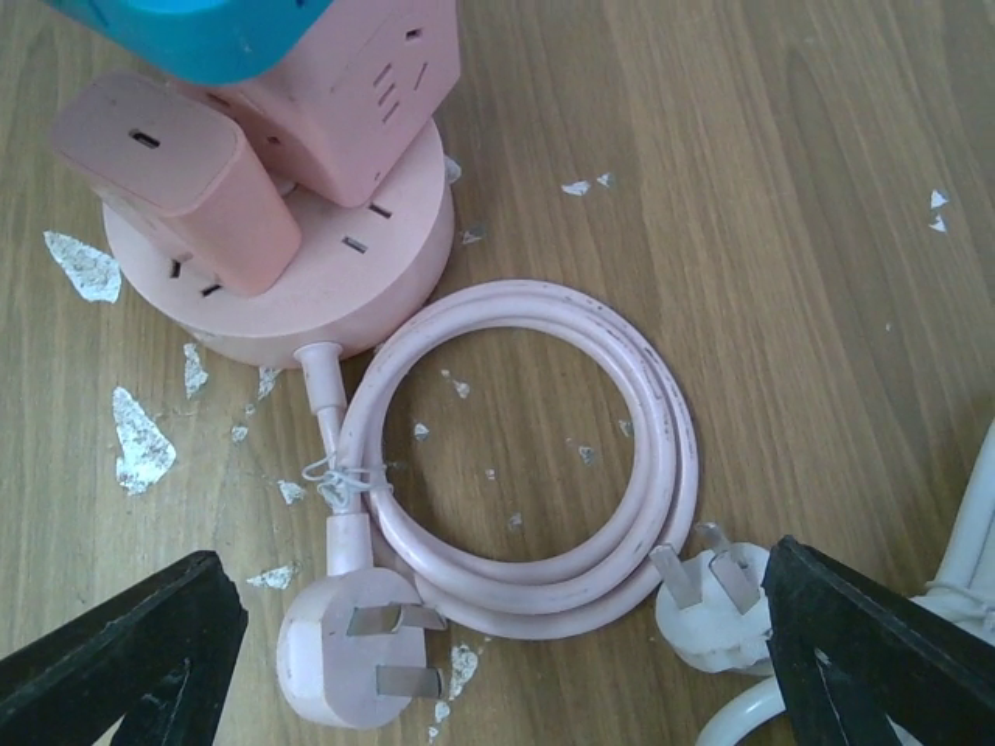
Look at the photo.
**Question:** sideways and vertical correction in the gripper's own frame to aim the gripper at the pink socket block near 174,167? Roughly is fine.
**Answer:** Shift 7 centimeters to the left and 5 centimeters up.

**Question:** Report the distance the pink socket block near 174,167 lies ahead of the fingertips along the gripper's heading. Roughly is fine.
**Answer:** Estimated 7 centimeters.

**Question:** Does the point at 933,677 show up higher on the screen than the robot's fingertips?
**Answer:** No.

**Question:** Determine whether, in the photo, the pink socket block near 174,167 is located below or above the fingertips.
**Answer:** In the photo, the pink socket block near 174,167 is above the fingertips.

